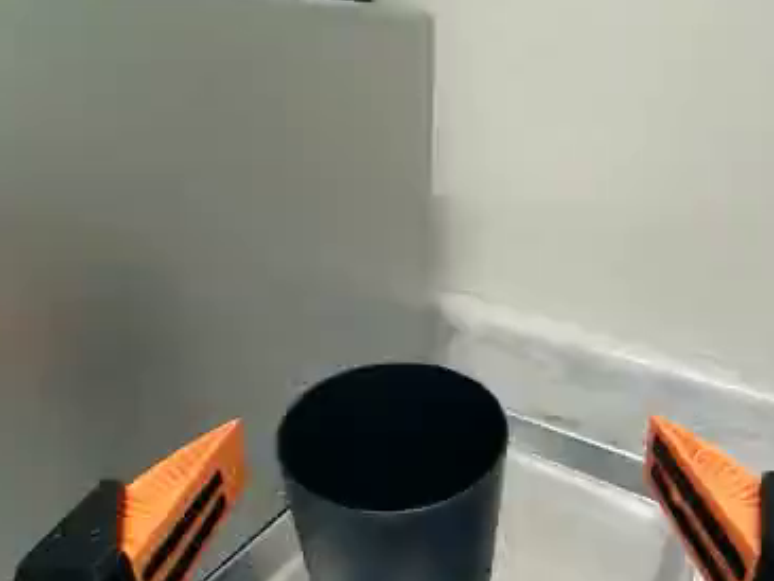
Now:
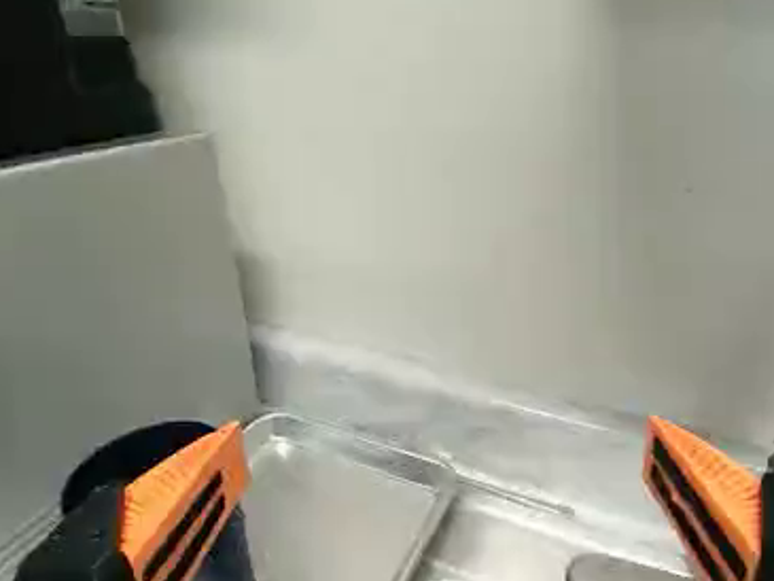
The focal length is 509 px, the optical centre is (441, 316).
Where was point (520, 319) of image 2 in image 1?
out of view
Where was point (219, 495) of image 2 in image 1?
on the gripper
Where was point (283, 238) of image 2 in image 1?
[475, 175]
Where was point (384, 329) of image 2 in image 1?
[597, 295]
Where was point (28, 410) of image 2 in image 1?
[205, 331]
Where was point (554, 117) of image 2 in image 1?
out of view
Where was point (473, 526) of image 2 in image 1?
hidden
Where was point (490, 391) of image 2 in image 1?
[752, 383]
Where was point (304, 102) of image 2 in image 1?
out of view
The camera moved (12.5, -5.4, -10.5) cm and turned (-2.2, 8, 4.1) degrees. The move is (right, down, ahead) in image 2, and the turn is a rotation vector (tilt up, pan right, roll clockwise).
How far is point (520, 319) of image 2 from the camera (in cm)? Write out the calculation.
In image 1: out of view, so can't triangulate
Depth by eye: about 46.6 cm
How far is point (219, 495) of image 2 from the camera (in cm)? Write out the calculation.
In image 1: it moves with the camera, so can't triangulate
Depth by eye: about 16.4 cm
